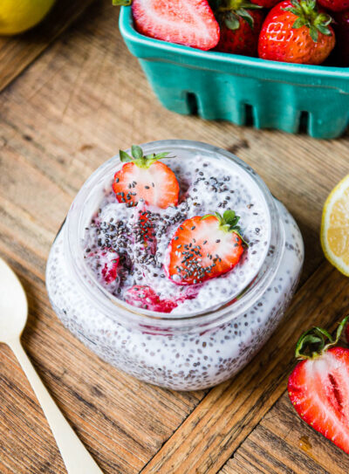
camera depth of the chia pudding at 181,305: 0.326 metres
required jaw opening for the glass jar at 172,333: 0.095 metres
approx. length of the strawberry half at 203,248: 0.034 metres
the glass jar rim at 151,316 grasp width: 0.080 metres
